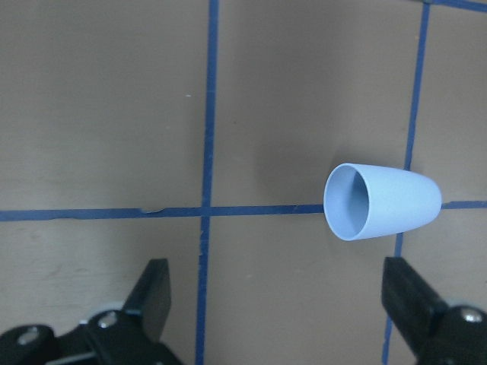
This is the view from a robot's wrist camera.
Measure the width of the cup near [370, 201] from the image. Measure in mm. about 68 mm
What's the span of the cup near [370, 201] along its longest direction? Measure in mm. about 122 mm
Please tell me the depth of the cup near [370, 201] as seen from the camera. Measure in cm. about 32.9 cm
